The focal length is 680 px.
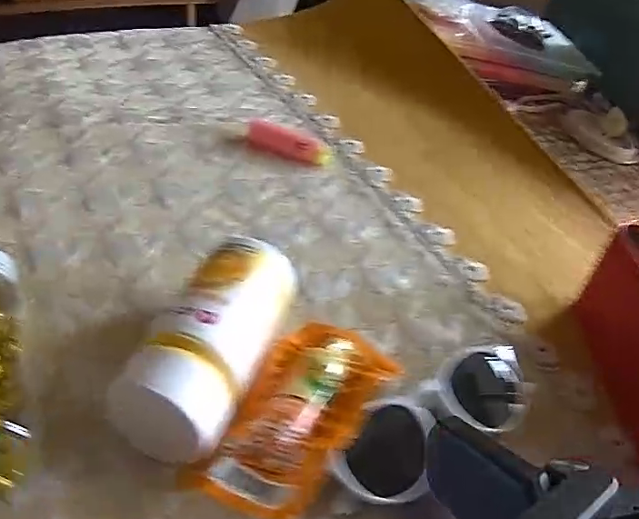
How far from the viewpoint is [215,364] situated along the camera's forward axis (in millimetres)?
265

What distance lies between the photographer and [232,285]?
29.4cm

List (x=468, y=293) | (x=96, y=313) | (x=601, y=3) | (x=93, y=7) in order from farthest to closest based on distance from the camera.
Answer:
(x=93, y=7)
(x=601, y=3)
(x=468, y=293)
(x=96, y=313)

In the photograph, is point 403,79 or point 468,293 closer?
point 468,293

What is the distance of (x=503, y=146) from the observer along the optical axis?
56.2cm

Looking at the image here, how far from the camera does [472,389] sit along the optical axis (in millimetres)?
313

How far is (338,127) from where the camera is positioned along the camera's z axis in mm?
521

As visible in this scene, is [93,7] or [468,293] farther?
[93,7]

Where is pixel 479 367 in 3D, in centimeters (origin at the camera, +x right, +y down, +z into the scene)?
(7.8, 5.1, 32.0)

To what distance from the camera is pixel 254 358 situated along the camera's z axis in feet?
0.959

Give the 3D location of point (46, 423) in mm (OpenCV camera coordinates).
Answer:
(-114, 70, 267)

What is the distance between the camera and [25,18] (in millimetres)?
1426

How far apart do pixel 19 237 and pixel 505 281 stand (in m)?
0.293

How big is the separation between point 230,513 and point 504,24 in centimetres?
57.0

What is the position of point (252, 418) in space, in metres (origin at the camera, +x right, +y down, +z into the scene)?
(-0.027, 0.066, 0.279)

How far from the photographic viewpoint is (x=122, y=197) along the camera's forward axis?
0.396 metres

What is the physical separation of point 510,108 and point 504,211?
0.645 feet

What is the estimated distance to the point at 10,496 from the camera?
23.5 cm

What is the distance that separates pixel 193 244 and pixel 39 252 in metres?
0.086

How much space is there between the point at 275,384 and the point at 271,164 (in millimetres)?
204

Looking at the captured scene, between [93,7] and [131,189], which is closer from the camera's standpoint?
[131,189]

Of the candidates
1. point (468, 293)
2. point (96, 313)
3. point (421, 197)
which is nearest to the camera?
point (96, 313)

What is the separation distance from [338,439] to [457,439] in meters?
0.156
